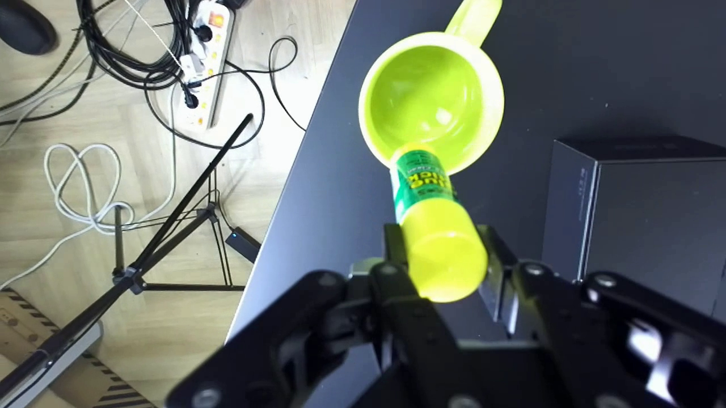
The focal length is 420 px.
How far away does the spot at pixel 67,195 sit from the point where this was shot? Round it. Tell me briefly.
Looks like 123 cm.
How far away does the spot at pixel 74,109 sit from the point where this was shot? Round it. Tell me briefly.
Looks like 114 cm.
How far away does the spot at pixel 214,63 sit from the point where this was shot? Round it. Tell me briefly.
Looks like 103 cm.
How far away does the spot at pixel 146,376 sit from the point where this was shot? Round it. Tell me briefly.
Looks like 144 cm.
